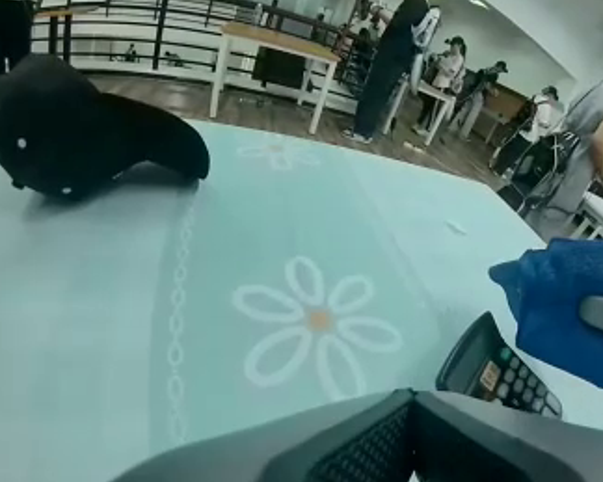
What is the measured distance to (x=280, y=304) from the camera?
0.261 metres

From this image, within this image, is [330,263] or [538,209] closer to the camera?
[330,263]

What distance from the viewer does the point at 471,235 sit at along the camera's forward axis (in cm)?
43.3

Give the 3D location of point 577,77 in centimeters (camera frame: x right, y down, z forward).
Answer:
(427.9, -298.2, 278.9)

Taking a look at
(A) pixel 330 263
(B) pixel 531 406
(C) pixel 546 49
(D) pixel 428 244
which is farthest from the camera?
(C) pixel 546 49

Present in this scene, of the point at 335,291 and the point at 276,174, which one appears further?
the point at 276,174

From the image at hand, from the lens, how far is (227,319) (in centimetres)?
24.1

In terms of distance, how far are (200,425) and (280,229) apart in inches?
8.65

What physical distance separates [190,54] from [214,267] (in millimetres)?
4068

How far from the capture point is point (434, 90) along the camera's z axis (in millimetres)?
3071

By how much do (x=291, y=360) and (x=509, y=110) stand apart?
6.203 m

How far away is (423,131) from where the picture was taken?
3848mm

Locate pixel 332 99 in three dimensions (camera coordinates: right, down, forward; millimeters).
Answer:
(299, -1791, 3425)

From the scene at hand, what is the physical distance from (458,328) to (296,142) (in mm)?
454

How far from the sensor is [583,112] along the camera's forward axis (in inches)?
38.06

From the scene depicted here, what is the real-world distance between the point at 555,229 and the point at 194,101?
3209 mm

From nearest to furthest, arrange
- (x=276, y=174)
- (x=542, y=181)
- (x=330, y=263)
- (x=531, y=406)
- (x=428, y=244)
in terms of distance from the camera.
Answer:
(x=531, y=406), (x=330, y=263), (x=428, y=244), (x=276, y=174), (x=542, y=181)

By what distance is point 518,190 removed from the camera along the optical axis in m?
1.361

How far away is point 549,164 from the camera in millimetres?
1151

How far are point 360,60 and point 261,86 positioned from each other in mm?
1620

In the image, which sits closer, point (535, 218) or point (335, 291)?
point (335, 291)

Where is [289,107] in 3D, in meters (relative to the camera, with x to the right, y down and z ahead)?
(-0.196, -1.482, 3.113)

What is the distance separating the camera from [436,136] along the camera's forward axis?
4.055 metres
